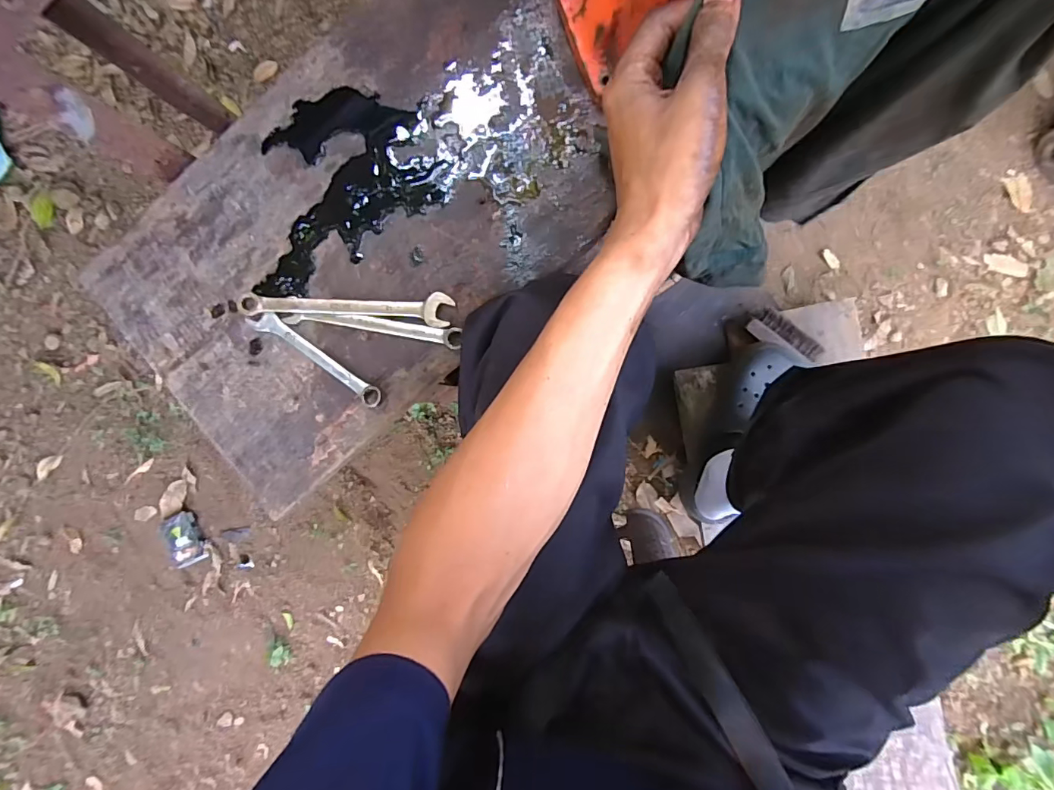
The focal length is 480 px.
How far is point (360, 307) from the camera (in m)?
0.405
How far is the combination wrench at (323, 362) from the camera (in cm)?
42.1
